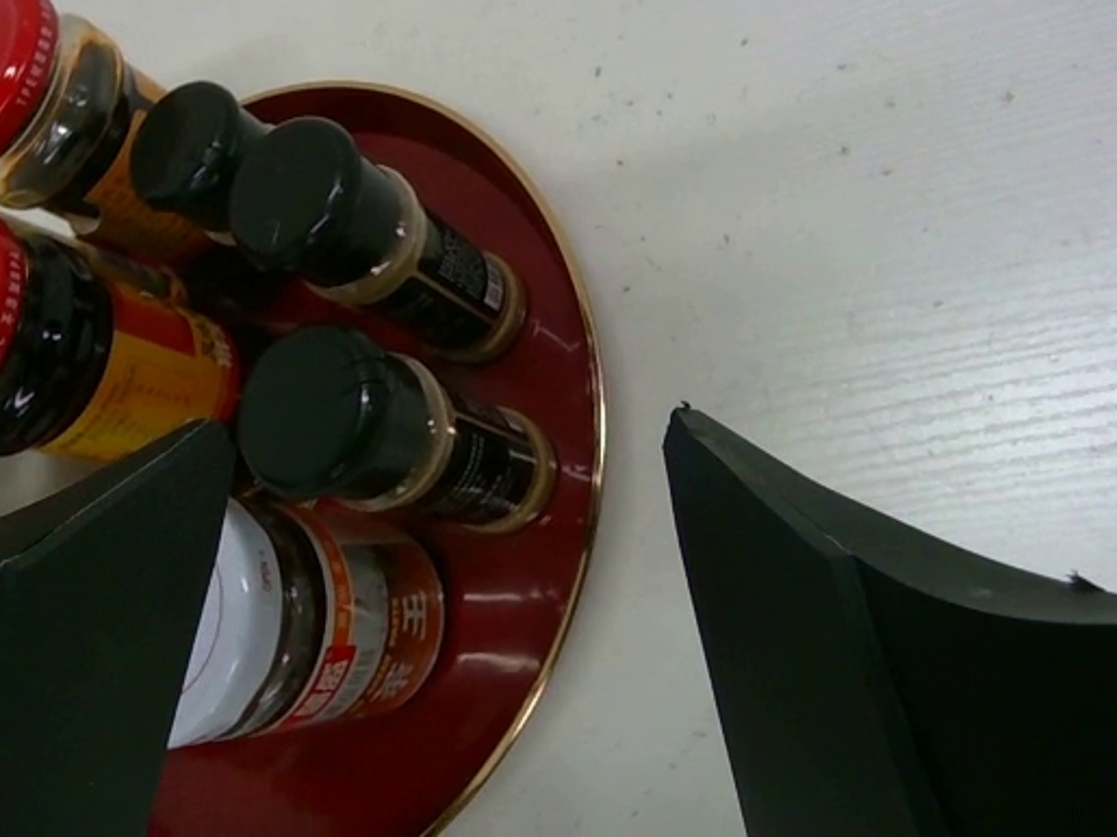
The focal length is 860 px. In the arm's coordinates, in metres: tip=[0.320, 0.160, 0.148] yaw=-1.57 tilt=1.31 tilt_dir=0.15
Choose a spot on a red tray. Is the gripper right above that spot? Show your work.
Red tray: pixel (380, 777)
Going straight down, the gripper lands at: (671, 532)
Offset right in the image ≈ -0.101 m
Offset up in the image ≈ -0.068 m
Image right, in the arm's axes = (cos(yaw), sin(yaw)) = (cos(-1.57), sin(-1.57)) = (0.001, -1.000)
Image up, in the arm's axes = (-sin(yaw), cos(yaw)) = (1.000, 0.001)
Move = offset right × image right + offset up × image up = -0.101 × (0.001, -1.000) + (-0.068) × (1.000, 0.001) = (-0.068, 0.101) m
Target = tip + move = (0.320, 0.160) + (-0.068, 0.101) = (0.252, 0.261) m
Length of the move = √((-0.068)² + 0.101²) = 0.122 m
Lined up (within 0.02 m)? 0.122 ≥ 0.02, so no
